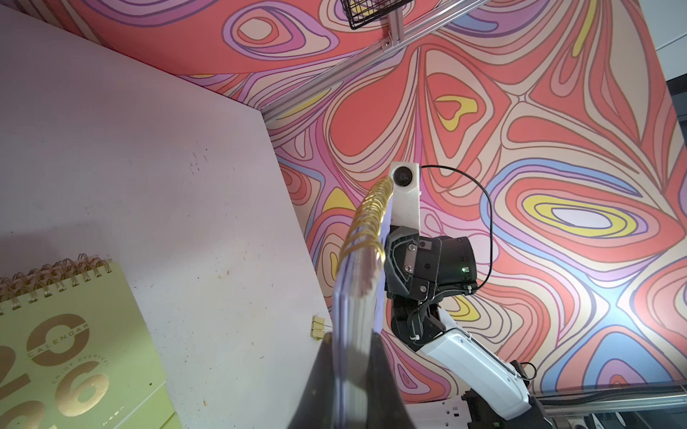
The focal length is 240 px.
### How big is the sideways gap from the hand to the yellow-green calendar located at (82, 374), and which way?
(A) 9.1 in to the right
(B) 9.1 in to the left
(B)

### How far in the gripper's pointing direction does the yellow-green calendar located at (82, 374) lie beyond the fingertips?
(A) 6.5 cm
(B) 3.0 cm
(A)

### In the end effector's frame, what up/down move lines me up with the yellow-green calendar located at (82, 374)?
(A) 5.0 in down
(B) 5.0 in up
(A)

